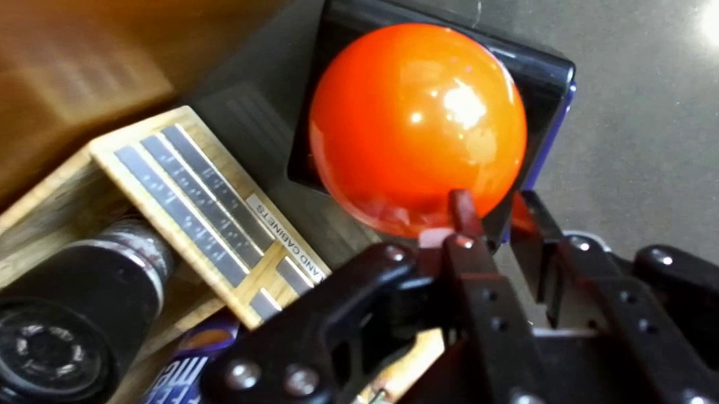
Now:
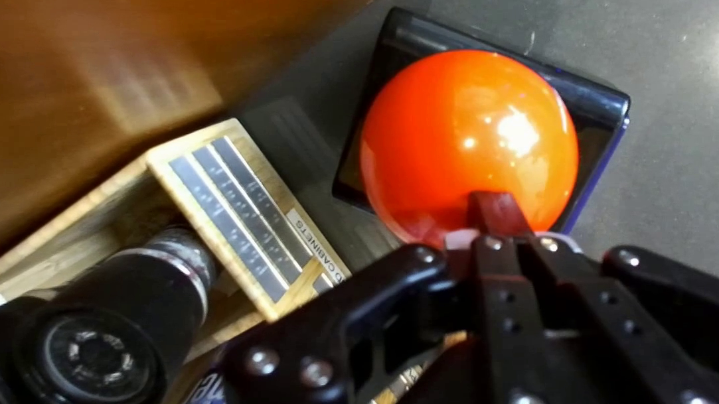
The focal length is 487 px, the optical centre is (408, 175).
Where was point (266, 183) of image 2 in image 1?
[223, 169]
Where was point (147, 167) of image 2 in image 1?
[91, 158]
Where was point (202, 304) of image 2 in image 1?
[156, 292]
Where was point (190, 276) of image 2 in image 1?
[143, 265]
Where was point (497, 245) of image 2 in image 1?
moved
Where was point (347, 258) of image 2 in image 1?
[313, 240]
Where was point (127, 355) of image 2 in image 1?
[77, 347]
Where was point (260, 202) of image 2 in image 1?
[217, 188]
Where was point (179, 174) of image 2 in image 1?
[126, 163]
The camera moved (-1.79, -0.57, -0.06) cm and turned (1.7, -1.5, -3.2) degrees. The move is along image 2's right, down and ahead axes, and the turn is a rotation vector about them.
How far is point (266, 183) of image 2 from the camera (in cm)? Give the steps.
Match in image 1: (223, 169)
Lens distortion: small
With the camera's turn undone = (223, 169) rotated by (-1.7, 1.5, 3.2) degrees = (238, 174)
Disparity in x = 238 - 266 = -28 px
Pixels from centre = 238 - 408 = -170 px
Depth = (focal length * move right - pixels from centre * move ahead) / disparity = (487 * (-1.79) - (-170) * (-0.06)) / (-28) = (-871.73 - 10.2) / (-28) = -881.93 / (-28) = 31.5 cm
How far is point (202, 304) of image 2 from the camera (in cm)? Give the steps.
Match in image 1: (156, 292)
Lens distortion: small
With the camera's turn undone = (156, 292) rotated by (-1.7, 1.5, 3.2) degrees = (164, 292)
Disparity in x = 164 - 202 = -38 px
Pixels from centre = 164 - 408 = -244 px
Depth = (focal length * move right - pixels from centre * move ahead) / disparity = (487 * (-1.79) - (-244) * (-0.06)) / (-38) = (-871.73 - 14.64) / (-38) = -886.37 / (-38) = 23.3 cm
